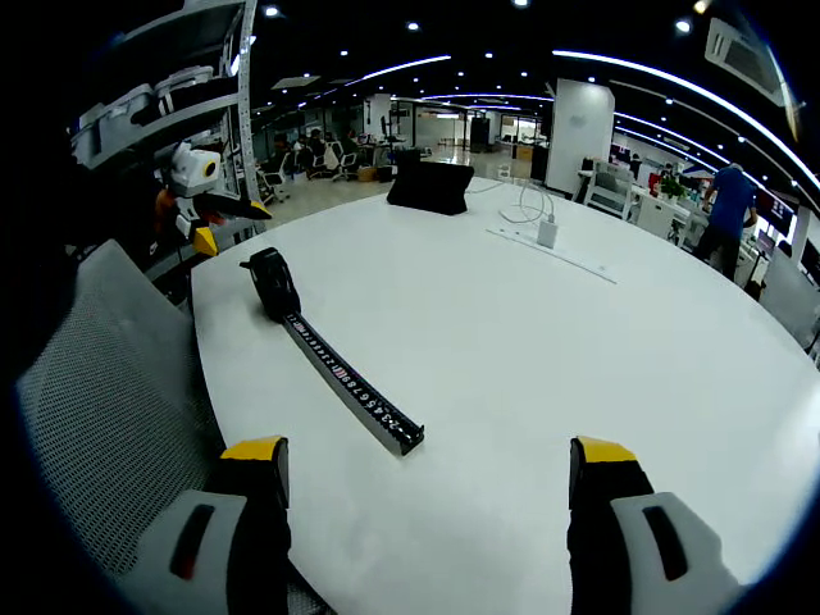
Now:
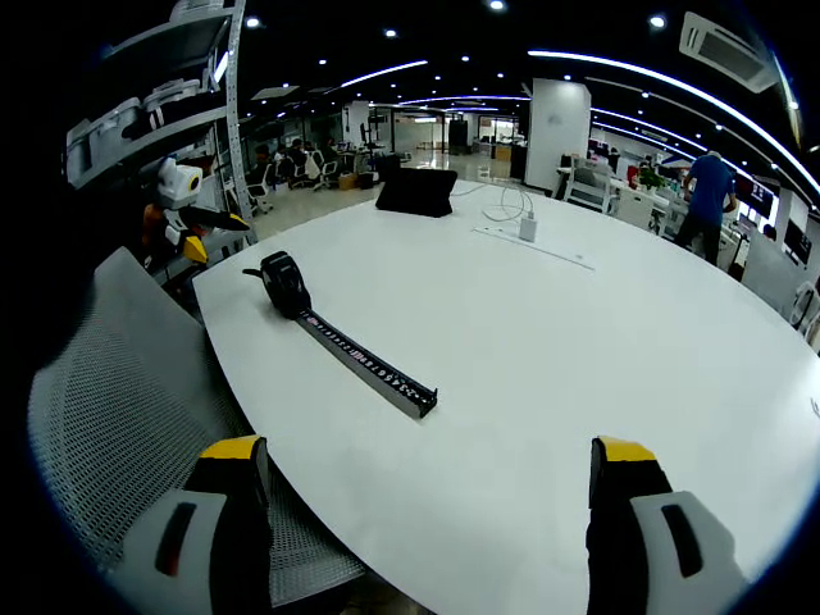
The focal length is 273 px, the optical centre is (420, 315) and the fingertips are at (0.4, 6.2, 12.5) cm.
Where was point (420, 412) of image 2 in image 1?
[401, 450]
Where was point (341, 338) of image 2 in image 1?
[326, 350]
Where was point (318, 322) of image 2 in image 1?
[304, 328]
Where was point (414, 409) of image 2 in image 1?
[395, 445]
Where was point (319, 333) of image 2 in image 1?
[304, 342]
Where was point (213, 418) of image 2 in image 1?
[192, 425]
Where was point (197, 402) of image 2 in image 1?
[181, 407]
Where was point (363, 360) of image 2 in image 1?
[345, 380]
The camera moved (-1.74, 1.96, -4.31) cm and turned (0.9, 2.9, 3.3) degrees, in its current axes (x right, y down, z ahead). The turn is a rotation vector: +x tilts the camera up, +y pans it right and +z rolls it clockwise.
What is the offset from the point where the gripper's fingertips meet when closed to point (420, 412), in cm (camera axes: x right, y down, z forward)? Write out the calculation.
Same point in image 1: (401, 450)
Lens distortion: too large to triangulate
Depth by eye ≈ 23.7 cm
Right of the camera ≈ 0.0 cm
Down from the camera ≈ 8.8 cm
From the fingertips = (right, down, depth) - fingertips = (0.0, 8.8, 23.7) - (0.4, 6.2, 12.5) = (-0.4, 2.6, 11.2) cm
Would closing now pinch that exact spot? no
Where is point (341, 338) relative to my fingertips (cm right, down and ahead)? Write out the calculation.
Same point in image 1: (326, 350)
Lens distortion: small
With the camera's turn undone = (326, 350) rotated by (-0.9, -2.9, -3.3) degrees = (312, 361)
Shift in x = 312 - 341 = -29 px
Pixels from centre = 312 - 420 = -108 px
Depth = (focal length * move right - pixels from centre * move ahead) / shift = (273 * (-1.74) - (-108) * (-4.31)) / (-29) = (-475.02 - 465.48) / (-29) = -940.5 / (-29) = 32.4 cm
Right of the camera ≈ -9.7 cm
Down from the camera ≈ 2.9 cm
From the fingertips = (right, down, depth) - fingertips = (-9.7, 2.9, 32.4) - (0.4, 6.2, 12.5) = (-10.1, -3.3, 19.9) cm
Would closing now pinch that exact spot? no
